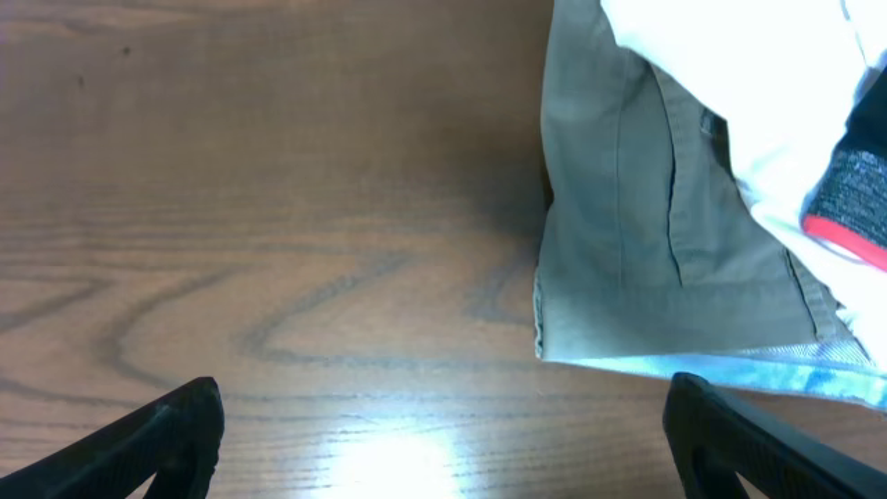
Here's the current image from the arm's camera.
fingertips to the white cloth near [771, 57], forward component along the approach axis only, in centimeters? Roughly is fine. 17
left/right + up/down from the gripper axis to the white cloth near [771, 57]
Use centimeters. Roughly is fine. 16 right, 7 up
